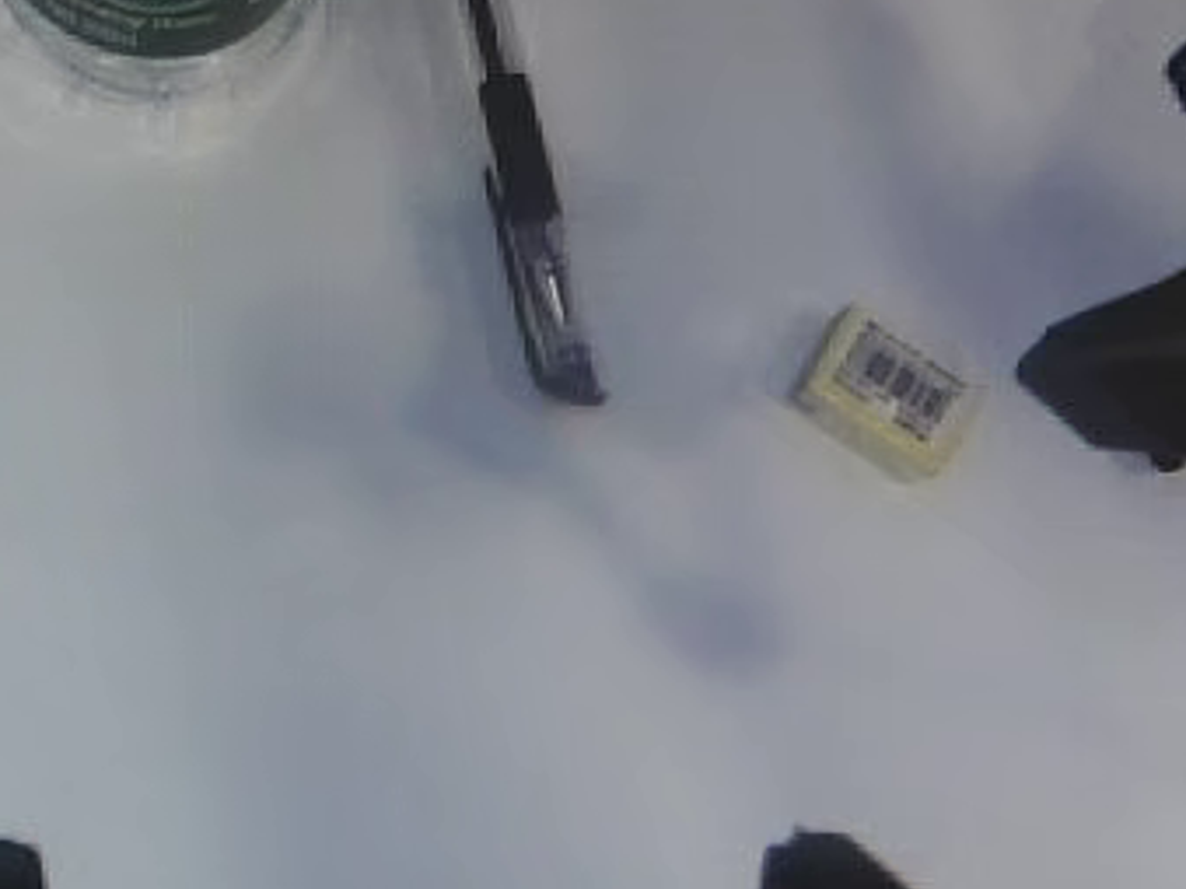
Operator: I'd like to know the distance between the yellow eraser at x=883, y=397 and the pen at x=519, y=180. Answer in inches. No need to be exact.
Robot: It comes to 3 inches.
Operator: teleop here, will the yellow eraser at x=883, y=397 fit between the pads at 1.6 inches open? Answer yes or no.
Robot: Yes.
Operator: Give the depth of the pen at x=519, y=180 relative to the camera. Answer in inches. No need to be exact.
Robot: Somewhere near 13 inches.
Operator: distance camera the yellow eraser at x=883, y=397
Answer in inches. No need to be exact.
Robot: Roughly 14 inches from the viewpoint.
